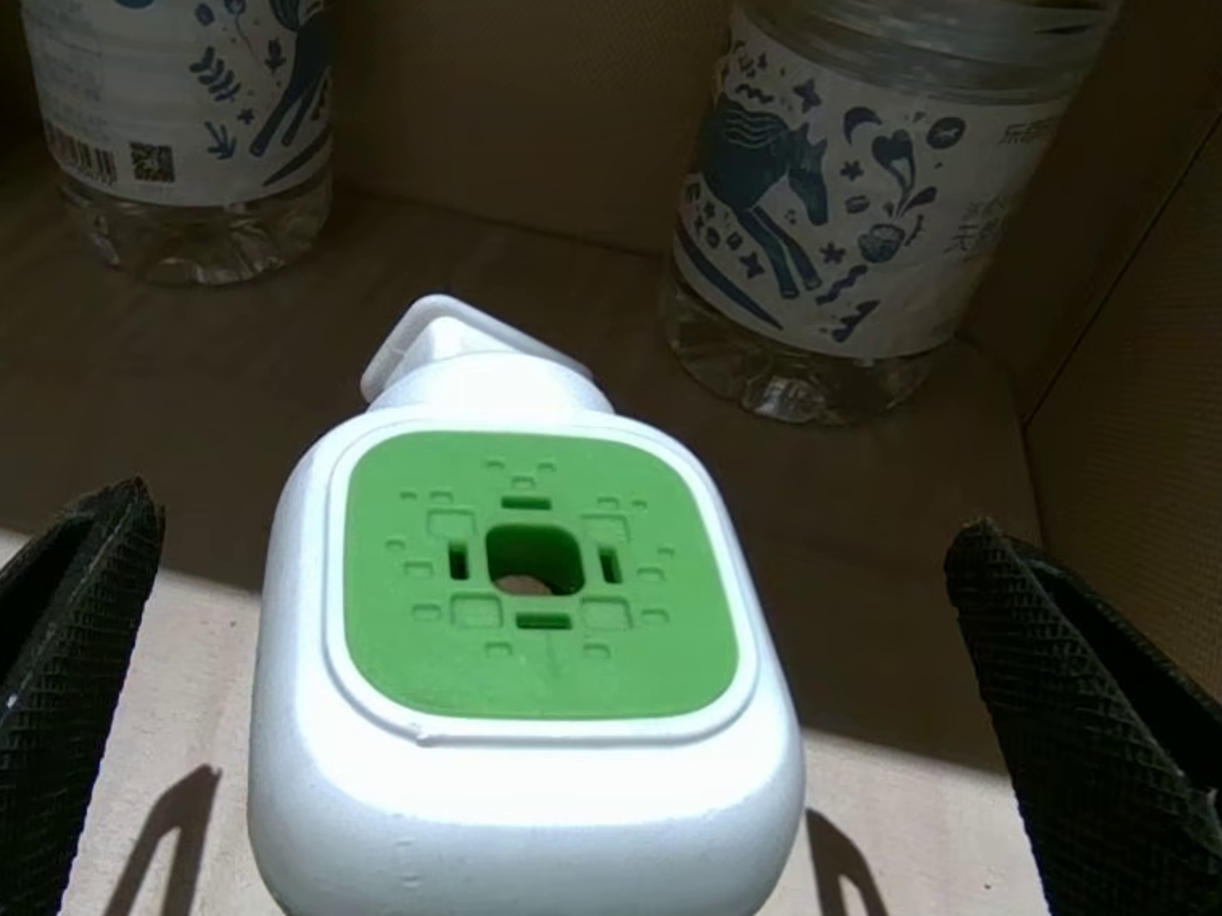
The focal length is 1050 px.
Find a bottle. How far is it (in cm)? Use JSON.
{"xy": [892, 90], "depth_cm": 18.5}
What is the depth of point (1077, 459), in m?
0.22
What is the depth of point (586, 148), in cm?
26.8
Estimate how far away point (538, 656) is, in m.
0.08
